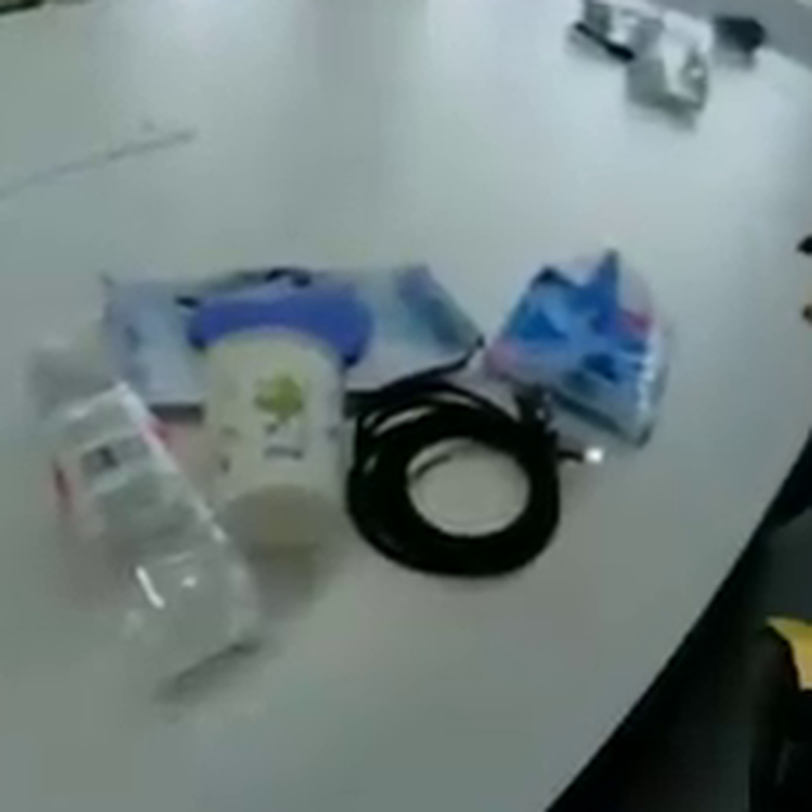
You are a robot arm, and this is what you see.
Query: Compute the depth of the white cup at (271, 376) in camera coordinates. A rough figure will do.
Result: about 33 centimetres
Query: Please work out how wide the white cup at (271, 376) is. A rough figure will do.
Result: about 5 centimetres
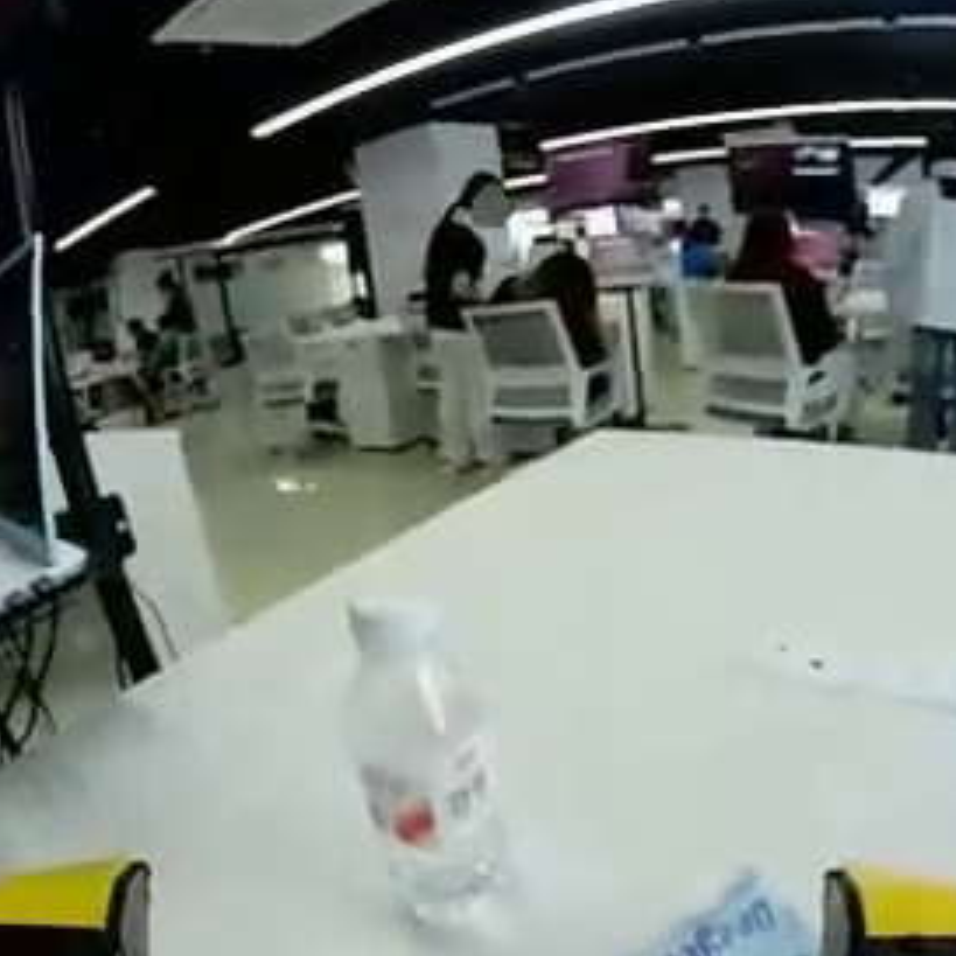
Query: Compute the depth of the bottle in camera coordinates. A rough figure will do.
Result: about 30 centimetres
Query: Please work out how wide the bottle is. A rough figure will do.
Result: about 5 centimetres
